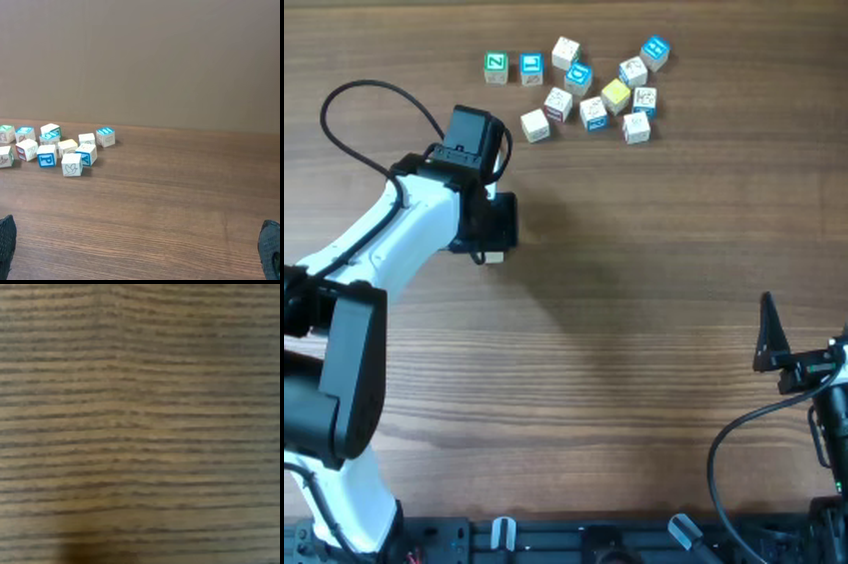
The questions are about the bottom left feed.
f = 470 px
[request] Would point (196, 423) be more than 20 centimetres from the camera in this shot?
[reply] No
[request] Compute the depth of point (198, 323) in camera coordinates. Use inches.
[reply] Point (198, 323) sits about 4.3 inches away.
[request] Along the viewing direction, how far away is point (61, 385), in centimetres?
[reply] It's roughly 10.6 centimetres from the lens.
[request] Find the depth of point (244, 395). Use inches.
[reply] Around 4.5 inches.
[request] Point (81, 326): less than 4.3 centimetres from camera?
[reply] No
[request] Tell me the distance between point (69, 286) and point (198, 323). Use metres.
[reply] Approximately 0.030 metres.
